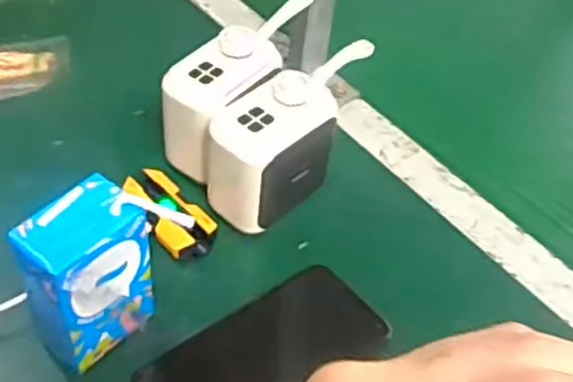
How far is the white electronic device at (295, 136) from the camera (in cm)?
52.2
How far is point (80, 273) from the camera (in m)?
0.409
